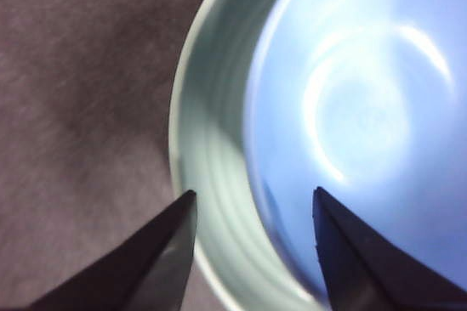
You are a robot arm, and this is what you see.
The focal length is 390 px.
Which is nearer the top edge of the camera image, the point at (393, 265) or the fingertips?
the fingertips
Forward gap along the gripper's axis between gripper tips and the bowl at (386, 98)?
0.055 meters
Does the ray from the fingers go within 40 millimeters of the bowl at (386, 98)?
no
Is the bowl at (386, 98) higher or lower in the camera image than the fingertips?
higher
